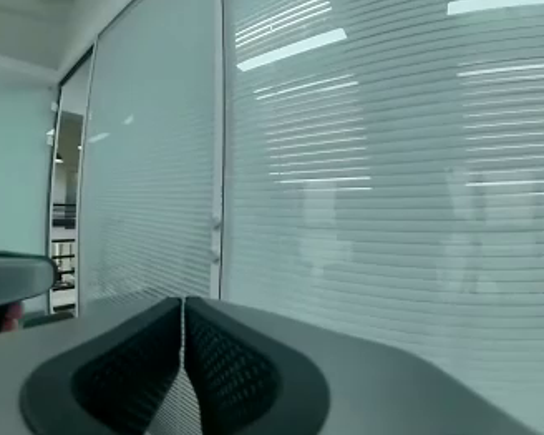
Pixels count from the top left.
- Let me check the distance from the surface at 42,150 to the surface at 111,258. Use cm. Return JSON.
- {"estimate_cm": 150.6}
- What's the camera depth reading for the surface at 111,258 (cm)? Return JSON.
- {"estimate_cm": 97.8}
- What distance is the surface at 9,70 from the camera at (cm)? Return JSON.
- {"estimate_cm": 109.7}
